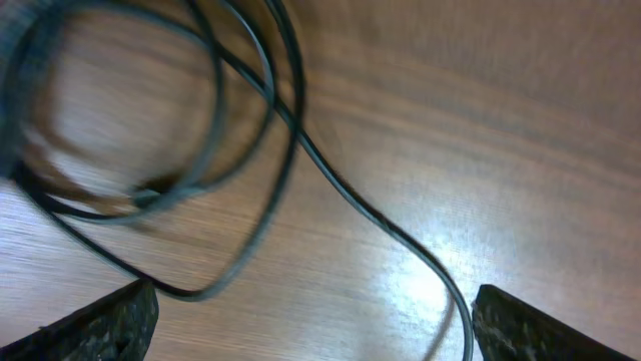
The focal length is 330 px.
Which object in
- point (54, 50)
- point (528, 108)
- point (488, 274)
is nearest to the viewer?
point (54, 50)

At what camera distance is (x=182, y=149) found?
17.0 cm

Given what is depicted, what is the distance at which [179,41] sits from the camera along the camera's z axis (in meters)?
0.153

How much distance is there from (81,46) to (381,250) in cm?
18.9

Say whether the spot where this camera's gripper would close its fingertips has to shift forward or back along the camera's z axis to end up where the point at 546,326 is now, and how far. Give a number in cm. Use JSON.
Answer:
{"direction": "back", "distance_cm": 2.7}

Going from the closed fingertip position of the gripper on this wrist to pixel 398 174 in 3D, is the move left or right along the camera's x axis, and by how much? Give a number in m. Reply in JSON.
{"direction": "right", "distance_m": 0.045}

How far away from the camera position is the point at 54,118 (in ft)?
0.530

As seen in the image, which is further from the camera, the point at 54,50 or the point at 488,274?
the point at 488,274

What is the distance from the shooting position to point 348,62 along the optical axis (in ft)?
0.525

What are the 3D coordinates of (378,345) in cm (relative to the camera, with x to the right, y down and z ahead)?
(4.2, 11.5, 22.3)

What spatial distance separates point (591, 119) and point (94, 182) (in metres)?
0.273

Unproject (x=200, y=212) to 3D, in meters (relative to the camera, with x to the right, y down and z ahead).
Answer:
(-0.066, 0.018, 0.183)

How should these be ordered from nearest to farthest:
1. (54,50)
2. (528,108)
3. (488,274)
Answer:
(54,50)
(528,108)
(488,274)

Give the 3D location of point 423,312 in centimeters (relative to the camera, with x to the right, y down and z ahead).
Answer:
(7.0, 8.9, 21.6)

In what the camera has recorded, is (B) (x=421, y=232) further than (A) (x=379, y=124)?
Yes

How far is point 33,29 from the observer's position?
0.147 meters

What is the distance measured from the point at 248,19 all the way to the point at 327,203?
101 mm

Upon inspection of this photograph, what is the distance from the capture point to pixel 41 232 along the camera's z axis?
0.597 ft

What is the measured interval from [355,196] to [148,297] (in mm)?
119

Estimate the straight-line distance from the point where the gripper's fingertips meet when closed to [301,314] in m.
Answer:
0.128

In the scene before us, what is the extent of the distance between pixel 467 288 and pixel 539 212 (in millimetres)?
65

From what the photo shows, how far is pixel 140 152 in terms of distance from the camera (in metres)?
0.170

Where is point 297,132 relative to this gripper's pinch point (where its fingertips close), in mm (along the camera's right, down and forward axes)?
(-10, -59, 76)

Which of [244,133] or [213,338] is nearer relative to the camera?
[244,133]

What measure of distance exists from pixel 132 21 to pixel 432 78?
146 millimetres

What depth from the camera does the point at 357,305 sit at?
0.211 m

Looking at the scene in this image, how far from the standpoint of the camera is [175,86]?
0.524 feet
